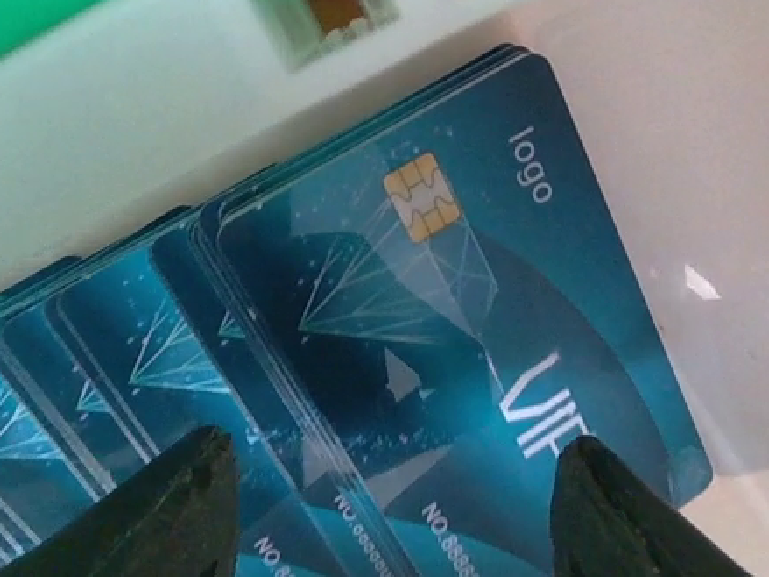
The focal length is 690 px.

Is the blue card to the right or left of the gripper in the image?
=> right
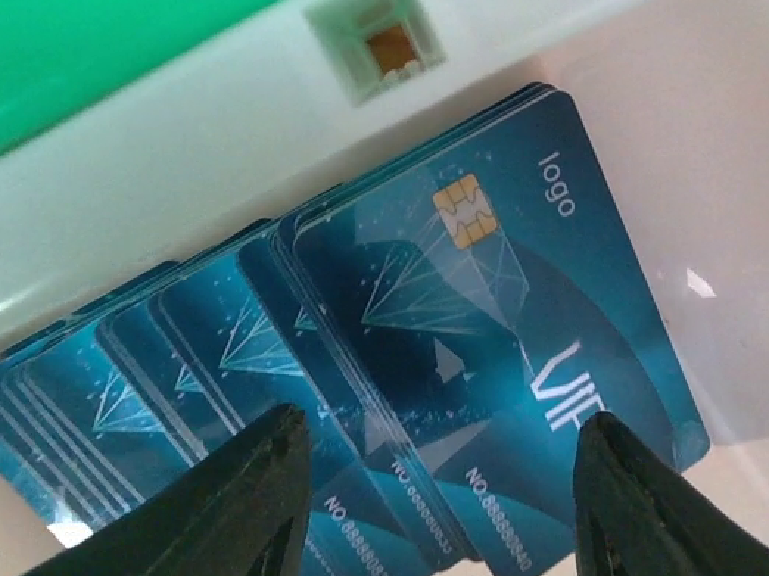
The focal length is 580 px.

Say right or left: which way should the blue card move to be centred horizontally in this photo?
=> left
